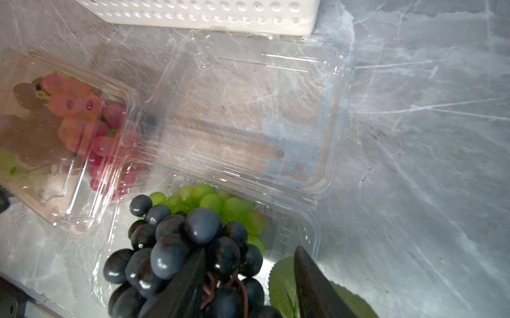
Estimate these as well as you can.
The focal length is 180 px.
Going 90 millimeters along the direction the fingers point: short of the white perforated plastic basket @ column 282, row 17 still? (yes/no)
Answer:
yes
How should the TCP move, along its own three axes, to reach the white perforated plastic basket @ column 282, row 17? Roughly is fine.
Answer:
right: 27 millimeters, up: 119 millimeters, forward: 127 millimeters
